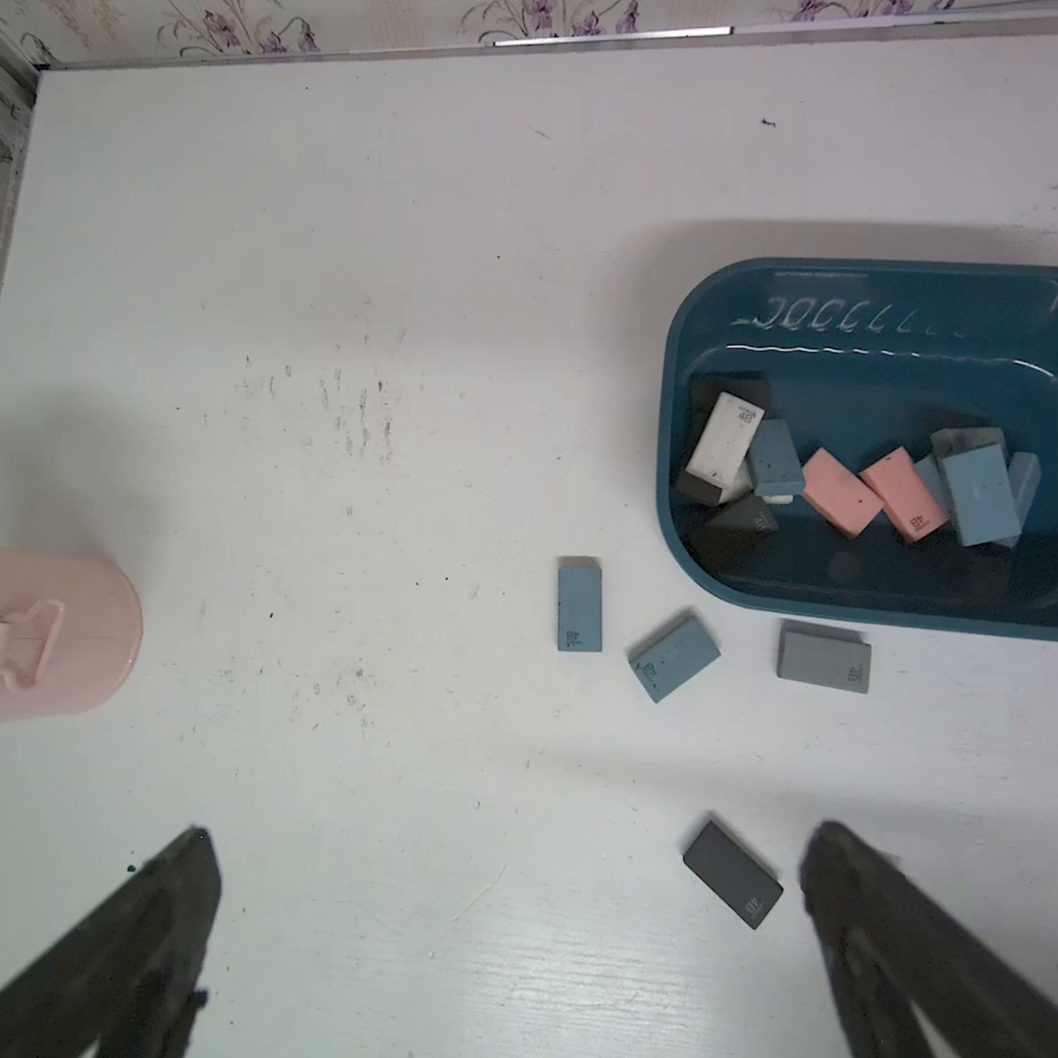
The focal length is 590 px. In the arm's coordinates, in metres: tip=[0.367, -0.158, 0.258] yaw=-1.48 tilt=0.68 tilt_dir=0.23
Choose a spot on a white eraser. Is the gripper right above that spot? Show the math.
White eraser: pixel (720, 453)
Where the gripper would land: (563, 708)
Gap right in the picture ≈ 0.088 m
Gap up in the picture ≈ 0.127 m
Picture right, in the arm's axes = (cos(yaw), sin(yaw)) = (cos(-1.48), sin(-1.48)) = (0.091, -0.996)
Picture up, in the arm's axes = (-sin(yaw), cos(yaw)) = (0.996, 0.091)
Move = gap right * picture right + gap up * picture up = 0.088 * (0.091, -0.996) + 0.127 * (0.996, 0.091) = (0.134, -0.076) m
New position = tip + move = (0.367, -0.158) + (0.134, -0.076) = (0.501, -0.234) m
Distance to move = sqrt(0.134^2 + (-0.076)^2) = 0.154 m
Lined up (within 0.02 m)? 0.154 >= 0.02, so no
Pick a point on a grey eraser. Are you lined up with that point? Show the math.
Grey eraser: pixel (579, 575)
Where the gripper would land: (563, 708)
Gap right in the picture ≈ 0.011 m
Gap up in the picture ≈ 0.070 m
Picture right, in the arm's axes = (cos(yaw), sin(yaw)) = (cos(-1.48), sin(-1.48)) = (0.091, -0.996)
Picture up, in the arm's axes = (-sin(yaw), cos(yaw)) = (0.996, 0.091)
Move = gap right * picture right + gap up * picture up = 0.011 * (0.091, -0.996) + 0.070 * (0.996, 0.091) = (0.071, -0.005) m
New position = tip + move = (0.367, -0.158) + (0.071, -0.005) = (0.438, -0.163) m
Distance to move = sqrt(0.071^2 + (-0.005)^2) = 0.071 m
Lined up (within 0.02 m)? 0.071 >= 0.02, so no
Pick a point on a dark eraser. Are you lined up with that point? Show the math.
Dark eraser: pixel (714, 853)
Where the gripper would land: (563, 708)
Gap right in the picture ≈ 0.077 m
Gap up in the picture ≈ -0.067 m
Picture right, in the arm's axes = (cos(yaw), sin(yaw)) = (cos(-1.48), sin(-1.48)) = (0.091, -0.996)
Picture up, in the arm's axes = (-sin(yaw), cos(yaw)) = (0.996, 0.091)
Move = gap right * picture right + gap up * picture up = 0.077 * (0.091, -0.996) + (-0.067) * (0.996, 0.091) = (-0.060, -0.083) m
New position = tip + move = (0.367, -0.158) + (-0.060, -0.083) = (0.307, -0.241) m
Distance to move = sqrt((-0.060)^2 + (-0.083)^2) = 0.102 m
Lined up (within 0.02 m)? 0.102 >= 0.02, so no
